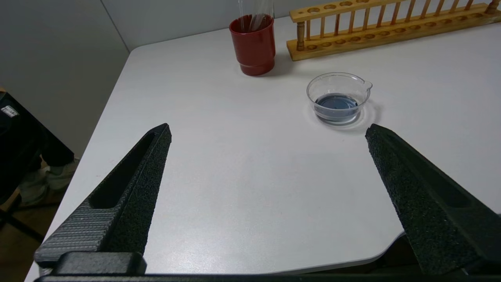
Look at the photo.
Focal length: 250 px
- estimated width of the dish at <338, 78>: 8.9 centimeters.
